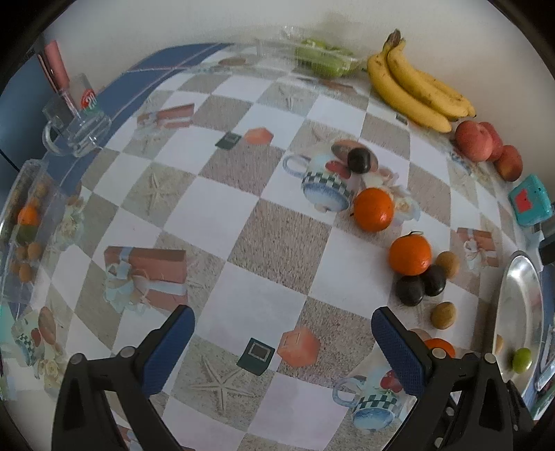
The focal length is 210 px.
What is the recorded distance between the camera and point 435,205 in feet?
0.628

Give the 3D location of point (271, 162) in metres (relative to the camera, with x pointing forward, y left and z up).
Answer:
(0.195, 0.009, 0.079)

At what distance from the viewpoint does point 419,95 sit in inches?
8.24

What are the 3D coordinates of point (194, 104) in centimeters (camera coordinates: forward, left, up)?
(22.0, 11.4, 18.4)

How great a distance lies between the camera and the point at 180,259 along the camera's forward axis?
0.159 m

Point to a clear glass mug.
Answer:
[75,121]

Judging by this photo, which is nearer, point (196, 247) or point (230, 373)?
point (230, 373)

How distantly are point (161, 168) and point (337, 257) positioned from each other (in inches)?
7.60

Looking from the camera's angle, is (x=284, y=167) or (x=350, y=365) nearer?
(x=350, y=365)

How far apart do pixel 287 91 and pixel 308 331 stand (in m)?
0.282

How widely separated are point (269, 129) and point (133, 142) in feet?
0.572

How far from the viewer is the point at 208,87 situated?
0.230 metres

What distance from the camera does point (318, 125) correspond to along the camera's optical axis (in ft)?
0.707

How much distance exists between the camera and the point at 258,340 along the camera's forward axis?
0.468ft

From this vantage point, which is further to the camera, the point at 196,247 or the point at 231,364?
the point at 196,247

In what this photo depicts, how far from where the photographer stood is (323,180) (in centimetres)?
19.1

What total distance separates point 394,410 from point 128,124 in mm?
460

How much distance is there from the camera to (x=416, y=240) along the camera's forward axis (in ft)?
0.471
